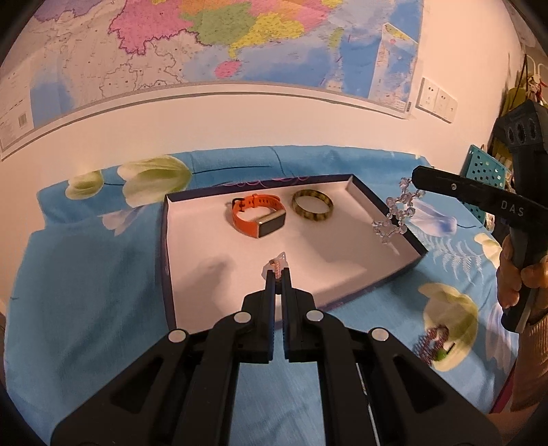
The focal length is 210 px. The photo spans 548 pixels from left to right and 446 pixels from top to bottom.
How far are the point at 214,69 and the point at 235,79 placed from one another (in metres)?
0.035

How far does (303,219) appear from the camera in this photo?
11.13 inches

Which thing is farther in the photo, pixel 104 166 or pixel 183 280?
pixel 104 166

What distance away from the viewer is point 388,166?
0.454 m

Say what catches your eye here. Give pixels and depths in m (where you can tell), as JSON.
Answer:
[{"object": "pink trinket", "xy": [278, 260]}, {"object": "clear bead bracelet", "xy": [394, 220]}, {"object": "box", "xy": [390, 274], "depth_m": 0.191}]

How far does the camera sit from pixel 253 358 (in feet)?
0.216

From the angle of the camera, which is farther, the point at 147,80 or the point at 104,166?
the point at 104,166

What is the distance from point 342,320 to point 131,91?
0.393 metres

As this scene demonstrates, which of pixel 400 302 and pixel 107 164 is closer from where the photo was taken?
pixel 400 302

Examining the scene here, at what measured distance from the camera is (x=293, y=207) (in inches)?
11.60

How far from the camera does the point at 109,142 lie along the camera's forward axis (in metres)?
0.238

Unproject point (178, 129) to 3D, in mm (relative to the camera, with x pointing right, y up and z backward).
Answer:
(-149, 140, -278)

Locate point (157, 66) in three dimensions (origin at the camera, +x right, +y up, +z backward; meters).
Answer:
(-0.165, 0.215, -0.199)

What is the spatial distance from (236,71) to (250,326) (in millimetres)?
317

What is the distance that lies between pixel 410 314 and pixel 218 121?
37.2 cm

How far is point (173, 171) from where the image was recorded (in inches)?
11.64

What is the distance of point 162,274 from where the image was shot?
0.162 meters

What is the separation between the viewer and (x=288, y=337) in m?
0.071
